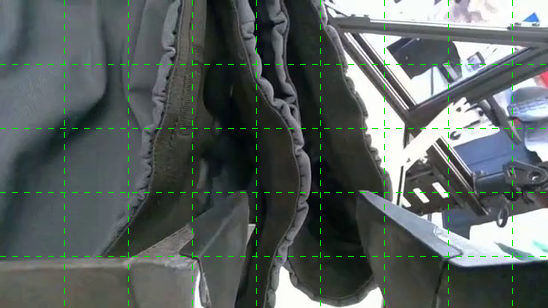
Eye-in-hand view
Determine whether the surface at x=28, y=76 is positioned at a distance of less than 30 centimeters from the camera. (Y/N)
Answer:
Y
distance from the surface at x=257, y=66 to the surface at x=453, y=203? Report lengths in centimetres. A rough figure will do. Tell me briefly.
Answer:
I'd say 64 centimeters.
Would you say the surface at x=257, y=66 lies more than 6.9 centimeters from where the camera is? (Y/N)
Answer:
Y
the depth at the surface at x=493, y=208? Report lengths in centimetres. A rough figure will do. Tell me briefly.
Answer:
About 57 centimeters from the camera.
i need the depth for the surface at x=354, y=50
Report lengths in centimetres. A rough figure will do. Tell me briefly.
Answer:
49 centimeters or so.
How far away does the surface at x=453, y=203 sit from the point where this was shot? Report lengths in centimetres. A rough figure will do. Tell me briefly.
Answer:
Its depth is about 60 centimeters.
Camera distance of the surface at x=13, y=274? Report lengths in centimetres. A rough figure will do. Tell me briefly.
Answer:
I'd estimate 4 centimeters.
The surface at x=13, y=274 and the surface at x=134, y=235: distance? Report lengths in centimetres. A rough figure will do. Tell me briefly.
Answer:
Straight line: 8 centimeters.
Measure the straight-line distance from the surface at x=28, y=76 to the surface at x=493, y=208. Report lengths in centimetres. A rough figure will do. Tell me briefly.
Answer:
roughly 74 centimeters
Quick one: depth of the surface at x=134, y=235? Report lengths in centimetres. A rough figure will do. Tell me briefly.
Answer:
11 centimeters from the camera.
